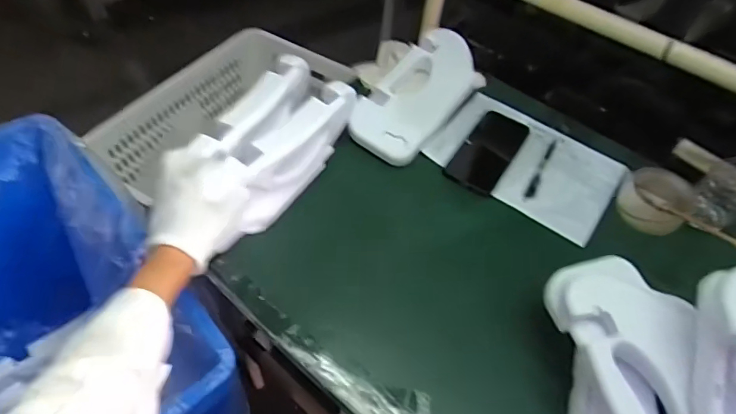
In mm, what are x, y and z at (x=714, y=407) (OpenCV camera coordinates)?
(295, 171, 392)

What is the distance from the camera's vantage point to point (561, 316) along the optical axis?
0.485 m

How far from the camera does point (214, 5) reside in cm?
220.7

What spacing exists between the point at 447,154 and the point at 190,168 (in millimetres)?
388

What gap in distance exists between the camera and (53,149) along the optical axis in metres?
0.682

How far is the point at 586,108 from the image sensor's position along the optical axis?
41.56 inches

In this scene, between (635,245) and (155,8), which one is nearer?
(635,245)

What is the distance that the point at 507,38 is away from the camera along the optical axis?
1.299 m

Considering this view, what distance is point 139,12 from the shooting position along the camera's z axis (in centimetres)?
219.5

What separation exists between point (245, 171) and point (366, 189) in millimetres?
195

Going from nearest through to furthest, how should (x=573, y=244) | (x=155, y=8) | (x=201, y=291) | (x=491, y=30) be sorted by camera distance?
(x=201, y=291), (x=573, y=244), (x=491, y=30), (x=155, y=8)

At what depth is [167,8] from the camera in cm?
221.0

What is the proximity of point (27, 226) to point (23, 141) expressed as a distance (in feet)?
0.796

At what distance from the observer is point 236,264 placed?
24.90 inches

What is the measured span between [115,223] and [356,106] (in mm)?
374

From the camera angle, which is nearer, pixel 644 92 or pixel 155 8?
pixel 644 92

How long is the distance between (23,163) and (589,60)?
1103 mm

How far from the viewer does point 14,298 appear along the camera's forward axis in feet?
2.878

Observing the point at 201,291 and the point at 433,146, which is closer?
the point at 201,291

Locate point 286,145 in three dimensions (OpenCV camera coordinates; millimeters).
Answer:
(-94, -71, 526)

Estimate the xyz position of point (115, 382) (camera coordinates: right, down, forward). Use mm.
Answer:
(-183, 127, 333)

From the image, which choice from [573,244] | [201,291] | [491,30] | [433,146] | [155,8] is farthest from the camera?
[155,8]

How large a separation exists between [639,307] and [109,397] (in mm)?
500
